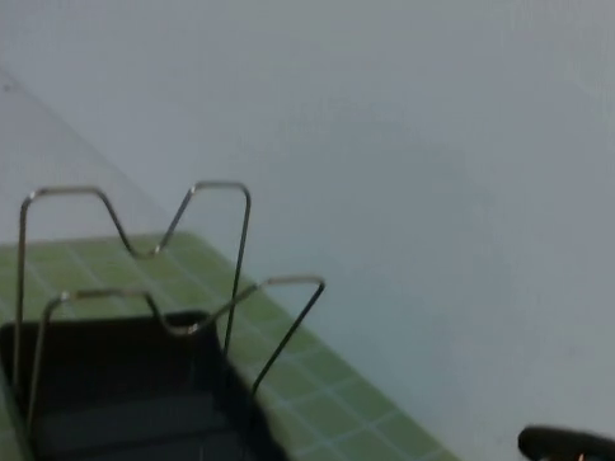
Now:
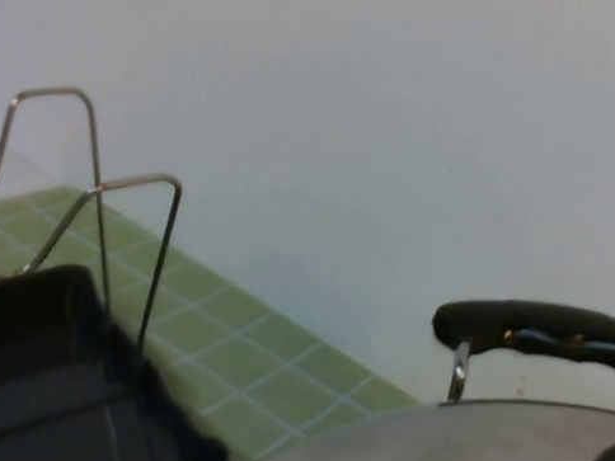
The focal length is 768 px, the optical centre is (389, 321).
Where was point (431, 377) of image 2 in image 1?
[494, 460]
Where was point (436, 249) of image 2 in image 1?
[516, 347]
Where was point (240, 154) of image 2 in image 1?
[354, 233]
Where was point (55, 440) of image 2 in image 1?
[174, 460]
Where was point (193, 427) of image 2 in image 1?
out of view
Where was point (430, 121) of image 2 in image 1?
[530, 240]
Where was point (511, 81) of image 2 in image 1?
[608, 223]
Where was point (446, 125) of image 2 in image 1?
[544, 246]
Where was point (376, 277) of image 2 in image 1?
[457, 360]
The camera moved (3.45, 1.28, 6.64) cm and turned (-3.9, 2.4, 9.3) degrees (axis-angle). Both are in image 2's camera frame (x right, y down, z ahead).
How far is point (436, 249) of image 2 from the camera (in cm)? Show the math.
Same point in image 1: (516, 347)
Lens distortion: small
Without the rotation = (516, 347) rotated by (3.9, -2.4, -9.3) degrees = (482, 277)
Parallax in x = 482 − 436 = 46 px
Pixels from centre = 482 − 389 = 93 px
Depth = (focal length × move right − pixels from centre × move ahead) ÷ parallax = (768 × 3.45 − 93 × 6.64) ÷ 46 = (2649.6 − 617.52) ÷ 46 = 2032.08 ÷ 46 = 44.2 cm
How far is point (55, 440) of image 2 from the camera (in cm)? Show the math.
Same point in image 1: (174, 460)
Lens distortion: small
Without the rotation = (174, 460) rotated by (3.9, -2.4, -9.3) degrees = (163, 444)
Parallax in x = 163 − 55 = 108 px
Pixels from centre = 163 − 389 = -226 px
Depth = (focal length × move right − pixels from centre × move ahead) ÷ parallax = (768 × 3.45 − (-226) × 6.64) ÷ 108 = (2649.6 − (-1500.64)) ÷ 108 = 4150.24 ÷ 108 = 38.4 cm
